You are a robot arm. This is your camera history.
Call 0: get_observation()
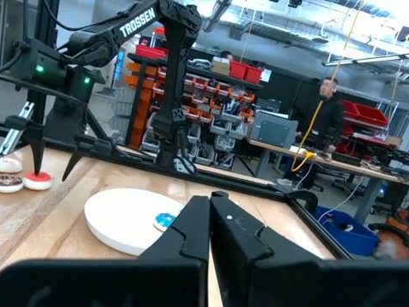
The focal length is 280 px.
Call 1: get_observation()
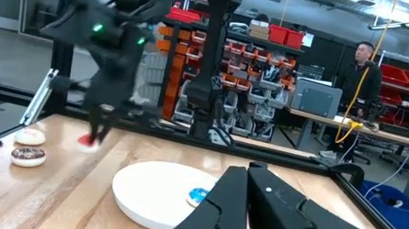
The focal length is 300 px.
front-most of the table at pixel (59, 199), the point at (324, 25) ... the table at pixel (59, 199)
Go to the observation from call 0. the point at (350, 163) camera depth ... 8.5 ft
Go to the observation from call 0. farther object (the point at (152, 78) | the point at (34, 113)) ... the point at (152, 78)
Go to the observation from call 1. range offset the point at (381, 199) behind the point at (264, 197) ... 7.8 ft
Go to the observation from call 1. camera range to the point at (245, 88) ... 7.2 ft
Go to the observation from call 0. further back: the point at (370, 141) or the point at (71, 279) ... the point at (370, 141)
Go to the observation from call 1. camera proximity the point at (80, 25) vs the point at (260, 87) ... the point at (80, 25)
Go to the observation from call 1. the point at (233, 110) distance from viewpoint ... 7.1 ft
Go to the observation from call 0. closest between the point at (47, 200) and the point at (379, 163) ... the point at (47, 200)
